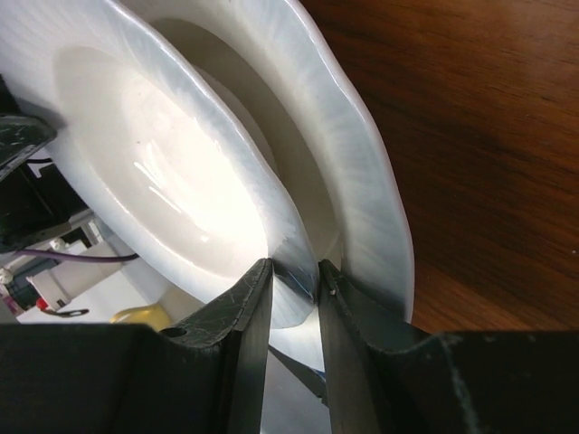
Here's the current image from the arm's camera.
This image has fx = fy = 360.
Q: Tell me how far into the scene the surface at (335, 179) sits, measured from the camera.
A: The depth is 107 mm.
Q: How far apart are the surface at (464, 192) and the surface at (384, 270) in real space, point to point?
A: They're about 38 mm apart.
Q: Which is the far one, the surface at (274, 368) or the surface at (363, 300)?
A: The surface at (274, 368), by depth.
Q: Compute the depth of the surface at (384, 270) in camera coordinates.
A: Somewhere near 112 mm.
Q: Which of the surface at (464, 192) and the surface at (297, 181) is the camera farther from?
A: It would be the surface at (297, 181).
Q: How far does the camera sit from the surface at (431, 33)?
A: It's about 99 mm away.
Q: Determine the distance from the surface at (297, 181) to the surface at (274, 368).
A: Around 284 mm.
